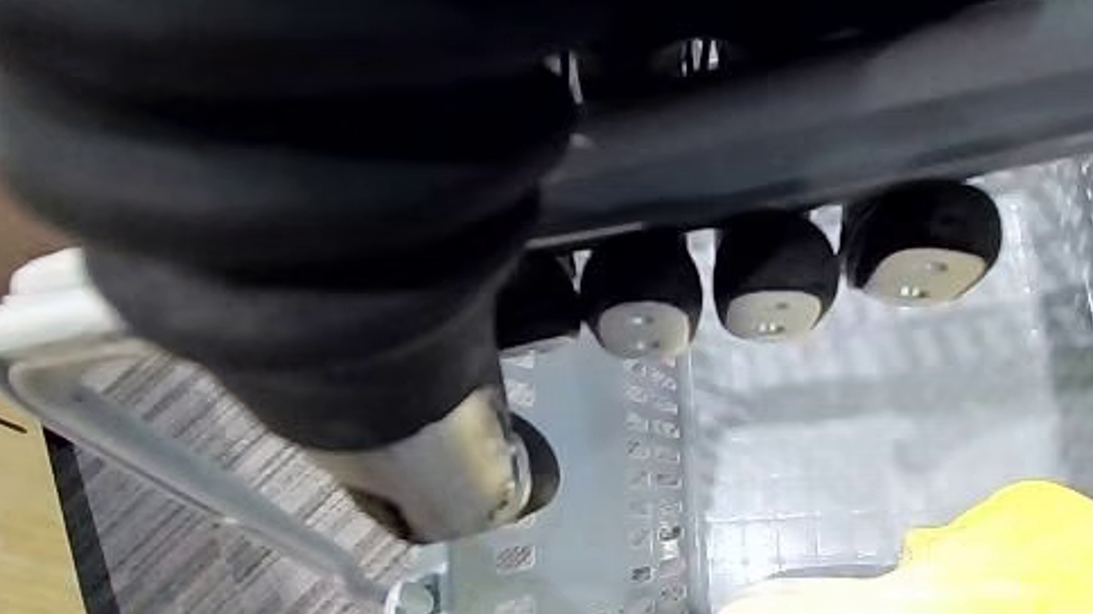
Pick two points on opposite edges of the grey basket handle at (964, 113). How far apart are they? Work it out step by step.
Real span: about 1.8 cm
Edges: (945, 24), (977, 174)
Span in the image = sqrt((977 - 945)^2 + (174 - 24)^2) = 153 px
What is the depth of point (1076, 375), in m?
0.300
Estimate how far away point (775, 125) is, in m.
0.078
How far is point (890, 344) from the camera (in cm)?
33.0
